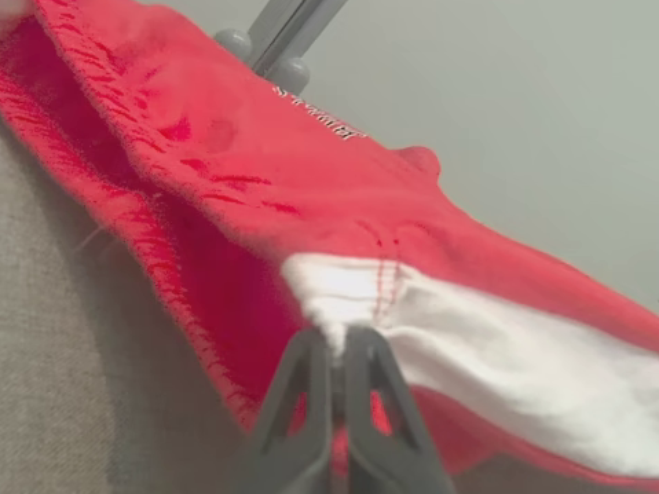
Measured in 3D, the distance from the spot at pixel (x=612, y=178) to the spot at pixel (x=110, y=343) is 92 centimeters.
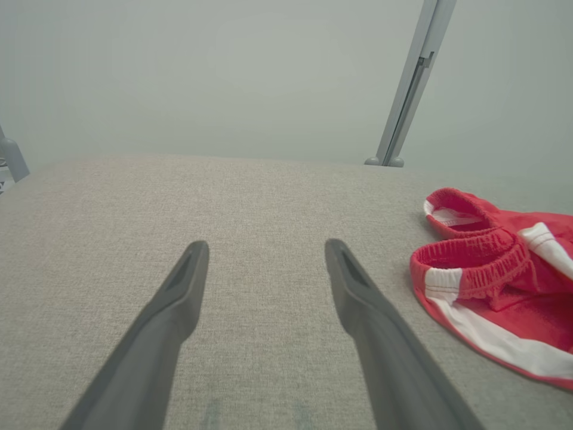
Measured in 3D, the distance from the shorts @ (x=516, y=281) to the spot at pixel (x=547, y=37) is 75 centimeters.
